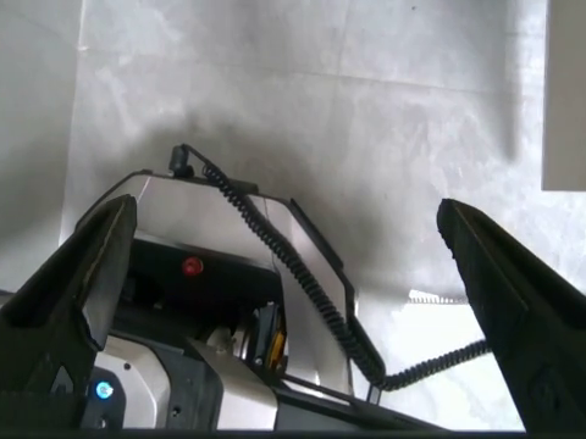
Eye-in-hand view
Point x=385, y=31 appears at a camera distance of 74cm.
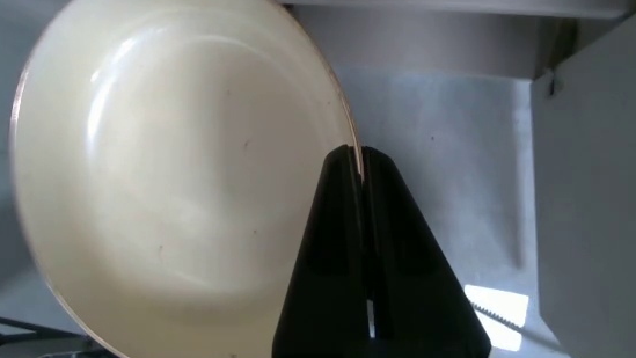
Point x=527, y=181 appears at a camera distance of 74cm.
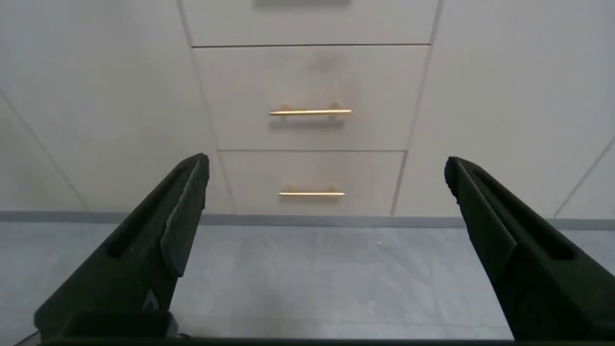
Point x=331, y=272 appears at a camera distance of 80cm.
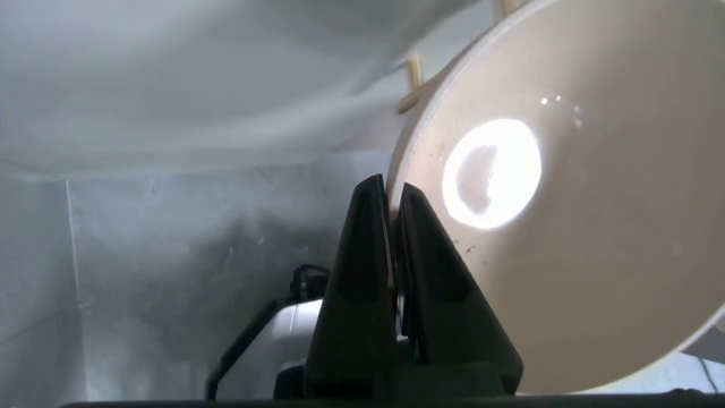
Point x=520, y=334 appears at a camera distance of 18cm.
